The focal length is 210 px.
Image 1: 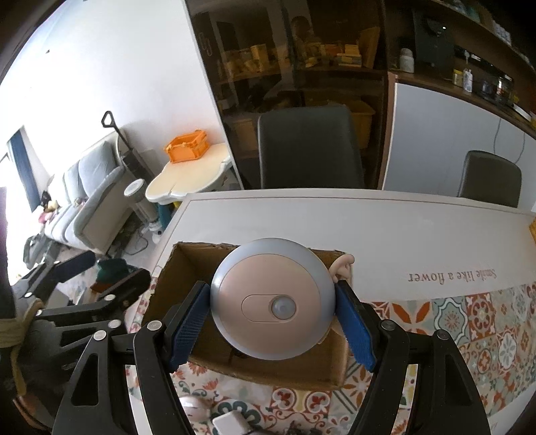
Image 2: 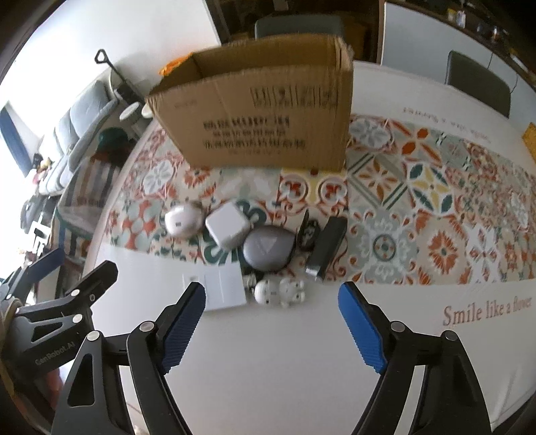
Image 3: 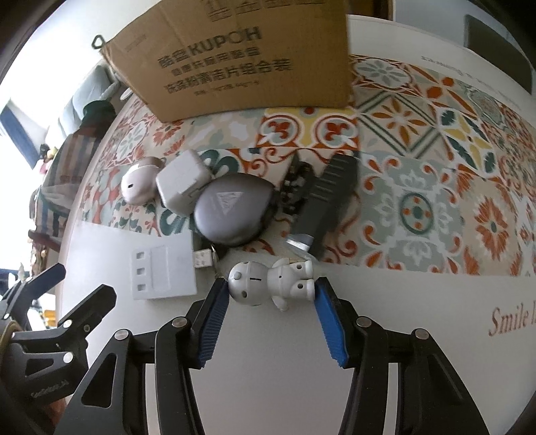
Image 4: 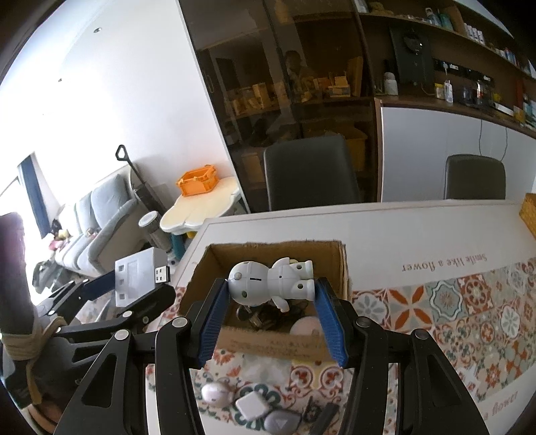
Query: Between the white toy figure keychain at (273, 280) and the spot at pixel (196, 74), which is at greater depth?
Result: spot at pixel (196, 74)
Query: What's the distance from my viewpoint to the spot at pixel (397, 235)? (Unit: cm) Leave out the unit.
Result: 46
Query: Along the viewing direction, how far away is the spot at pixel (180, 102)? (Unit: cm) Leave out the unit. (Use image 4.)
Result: 127
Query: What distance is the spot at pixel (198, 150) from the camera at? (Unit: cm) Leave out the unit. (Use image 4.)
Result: 152
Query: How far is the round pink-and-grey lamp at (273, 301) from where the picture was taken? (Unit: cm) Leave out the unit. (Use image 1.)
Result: 9
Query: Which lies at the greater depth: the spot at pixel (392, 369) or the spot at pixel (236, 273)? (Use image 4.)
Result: spot at pixel (392, 369)
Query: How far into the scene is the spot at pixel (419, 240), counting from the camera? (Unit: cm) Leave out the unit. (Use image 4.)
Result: 43
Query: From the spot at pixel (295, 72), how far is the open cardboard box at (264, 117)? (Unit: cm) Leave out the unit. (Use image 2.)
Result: 7
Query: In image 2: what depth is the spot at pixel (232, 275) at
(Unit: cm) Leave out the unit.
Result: 22
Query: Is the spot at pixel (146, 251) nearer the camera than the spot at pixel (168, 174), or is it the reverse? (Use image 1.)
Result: spot at pixel (168, 174)
